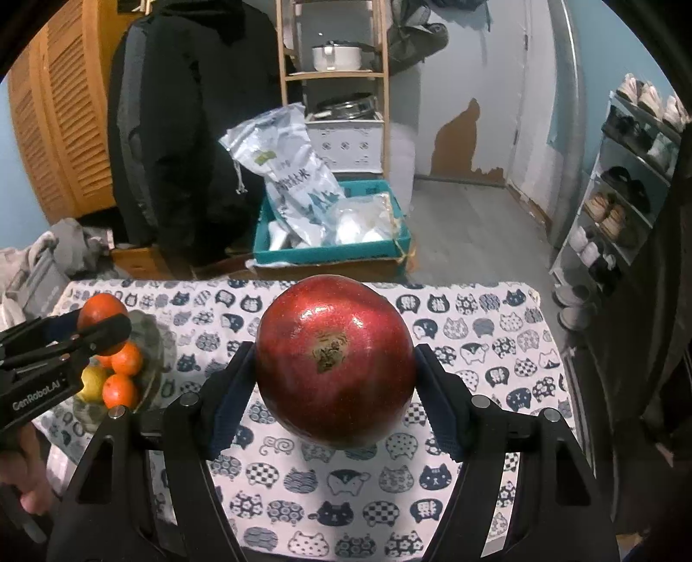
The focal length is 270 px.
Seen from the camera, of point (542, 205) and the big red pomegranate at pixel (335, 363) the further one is point (542, 205).
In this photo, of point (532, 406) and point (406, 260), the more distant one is point (406, 260).
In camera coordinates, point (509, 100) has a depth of 43.1 in.
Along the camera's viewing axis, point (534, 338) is 13.1 in out.
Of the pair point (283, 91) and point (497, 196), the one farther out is point (497, 196).
